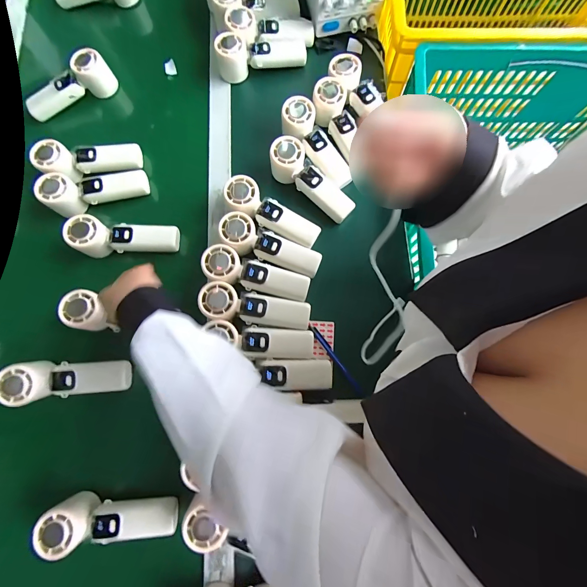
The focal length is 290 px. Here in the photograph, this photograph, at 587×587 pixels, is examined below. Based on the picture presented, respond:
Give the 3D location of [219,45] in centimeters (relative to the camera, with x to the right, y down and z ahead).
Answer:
(-13.3, -44.2, 51.1)

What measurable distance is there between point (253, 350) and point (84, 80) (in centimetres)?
59.4

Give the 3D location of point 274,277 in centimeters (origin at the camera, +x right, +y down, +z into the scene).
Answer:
(-2.9, -2.6, 44.7)

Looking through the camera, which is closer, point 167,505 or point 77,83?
point 167,505

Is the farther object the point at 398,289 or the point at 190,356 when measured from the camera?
the point at 398,289

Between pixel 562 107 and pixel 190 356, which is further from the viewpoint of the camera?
pixel 562 107

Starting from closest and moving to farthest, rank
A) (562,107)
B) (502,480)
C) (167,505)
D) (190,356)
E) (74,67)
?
(502,480)
(190,356)
(167,505)
(74,67)
(562,107)

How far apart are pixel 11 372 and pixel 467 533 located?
0.546 m

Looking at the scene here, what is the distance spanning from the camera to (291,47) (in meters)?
0.539

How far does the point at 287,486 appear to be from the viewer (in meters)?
0.206

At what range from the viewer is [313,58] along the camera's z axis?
22.25 inches

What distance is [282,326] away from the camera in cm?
43.9

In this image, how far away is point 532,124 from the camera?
0.657m

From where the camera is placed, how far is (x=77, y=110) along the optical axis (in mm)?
569

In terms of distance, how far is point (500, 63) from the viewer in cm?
50.7

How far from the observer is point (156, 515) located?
1.291ft

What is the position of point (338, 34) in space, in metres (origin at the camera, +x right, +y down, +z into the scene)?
(0.089, -0.510, 0.565)

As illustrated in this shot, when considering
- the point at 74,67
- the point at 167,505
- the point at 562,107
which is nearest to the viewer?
the point at 167,505

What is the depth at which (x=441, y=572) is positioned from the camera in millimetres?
122

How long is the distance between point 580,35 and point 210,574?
3.321 feet

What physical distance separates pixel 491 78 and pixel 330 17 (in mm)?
323

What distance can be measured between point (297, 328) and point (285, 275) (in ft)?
0.277

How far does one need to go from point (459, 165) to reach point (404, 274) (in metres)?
0.239
